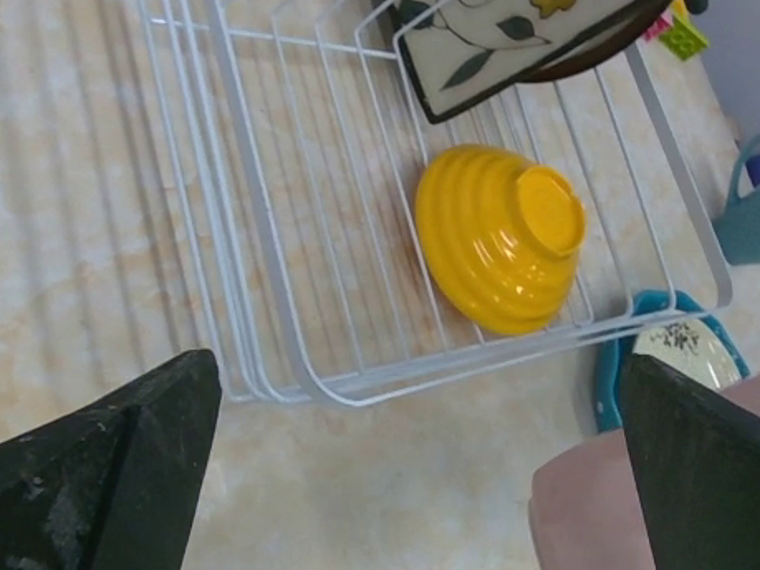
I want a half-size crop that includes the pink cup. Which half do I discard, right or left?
left

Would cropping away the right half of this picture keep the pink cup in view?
no

